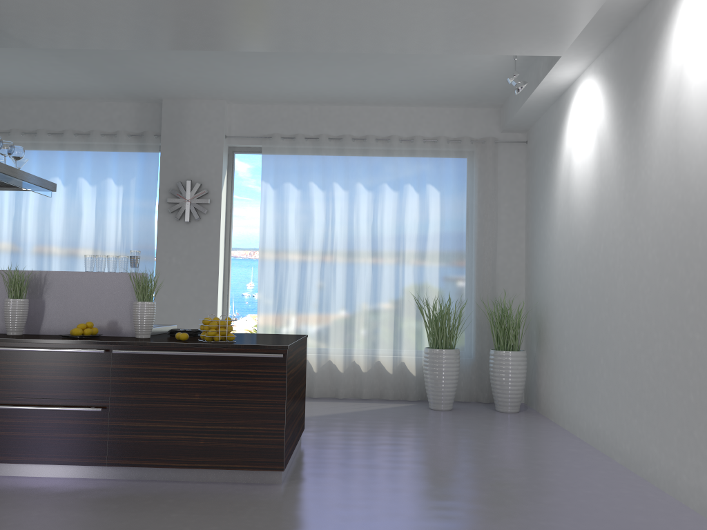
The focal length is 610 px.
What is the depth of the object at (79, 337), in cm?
405.7
